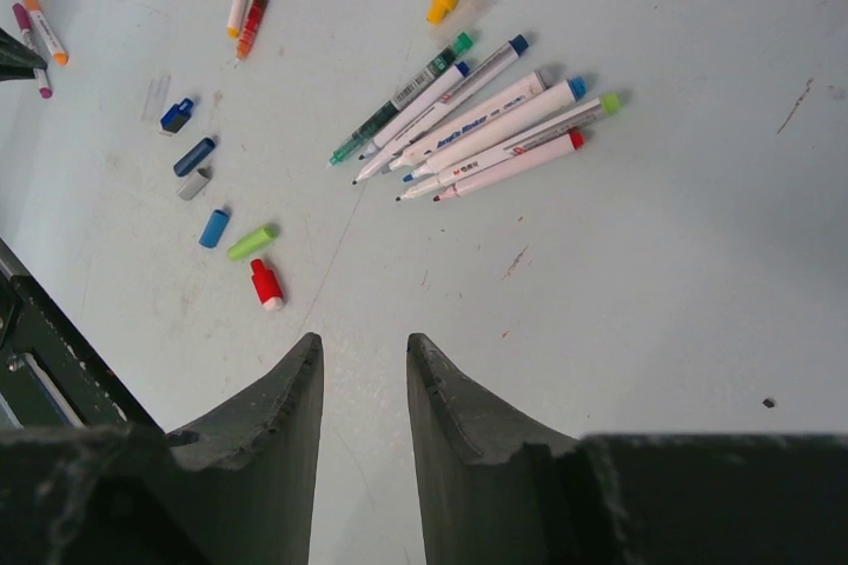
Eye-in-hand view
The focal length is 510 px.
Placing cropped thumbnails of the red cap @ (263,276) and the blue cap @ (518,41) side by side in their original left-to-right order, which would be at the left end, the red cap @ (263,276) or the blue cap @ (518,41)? the red cap
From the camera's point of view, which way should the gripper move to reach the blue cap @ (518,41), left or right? right
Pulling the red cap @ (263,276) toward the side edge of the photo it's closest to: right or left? left
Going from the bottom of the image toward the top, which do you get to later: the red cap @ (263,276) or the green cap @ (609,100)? the green cap
